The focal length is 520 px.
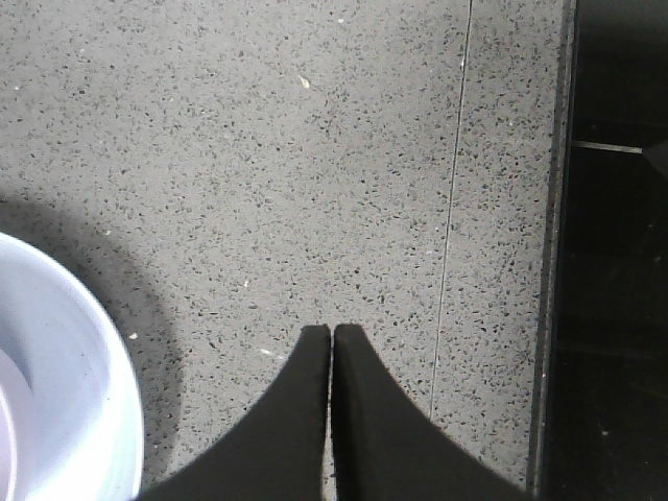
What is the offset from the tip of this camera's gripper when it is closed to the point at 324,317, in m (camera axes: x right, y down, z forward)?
(-0.006, 0.016, 0.166)

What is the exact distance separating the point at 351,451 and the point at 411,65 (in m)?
0.266

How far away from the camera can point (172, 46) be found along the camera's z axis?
0.305 metres

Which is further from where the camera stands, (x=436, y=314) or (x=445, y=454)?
(x=436, y=314)

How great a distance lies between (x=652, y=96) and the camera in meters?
0.296

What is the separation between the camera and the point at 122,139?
298 millimetres

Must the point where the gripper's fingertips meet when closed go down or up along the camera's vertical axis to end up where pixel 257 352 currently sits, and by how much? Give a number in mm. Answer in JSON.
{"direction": "down", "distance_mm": 34}

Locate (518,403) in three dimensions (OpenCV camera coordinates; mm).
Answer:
(99, 91, 281)

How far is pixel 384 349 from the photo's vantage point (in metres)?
0.284

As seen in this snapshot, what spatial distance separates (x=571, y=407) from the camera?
0.907ft

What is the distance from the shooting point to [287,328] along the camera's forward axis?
28.5 centimetres

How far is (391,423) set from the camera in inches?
3.03

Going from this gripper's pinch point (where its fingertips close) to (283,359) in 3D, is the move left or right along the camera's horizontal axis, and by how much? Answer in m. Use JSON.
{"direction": "left", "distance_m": 0.028}

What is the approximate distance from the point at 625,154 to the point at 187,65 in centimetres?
25.6

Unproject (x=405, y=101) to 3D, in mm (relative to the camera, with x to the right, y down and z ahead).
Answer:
(41, -78, 301)

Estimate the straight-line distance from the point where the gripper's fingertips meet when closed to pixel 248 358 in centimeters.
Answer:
17.3

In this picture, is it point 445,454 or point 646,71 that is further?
point 646,71

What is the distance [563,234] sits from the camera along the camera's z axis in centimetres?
28.9

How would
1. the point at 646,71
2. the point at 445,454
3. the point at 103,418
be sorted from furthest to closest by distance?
the point at 646,71 > the point at 103,418 > the point at 445,454

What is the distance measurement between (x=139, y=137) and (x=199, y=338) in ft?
0.396

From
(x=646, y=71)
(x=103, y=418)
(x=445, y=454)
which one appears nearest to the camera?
(x=445, y=454)

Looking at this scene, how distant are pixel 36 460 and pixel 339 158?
221 millimetres

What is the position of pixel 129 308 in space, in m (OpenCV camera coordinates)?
(-0.113, 0.040, 0.286)

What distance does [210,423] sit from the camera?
0.278m

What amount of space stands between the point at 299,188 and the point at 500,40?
0.148 meters

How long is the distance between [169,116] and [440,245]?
173mm
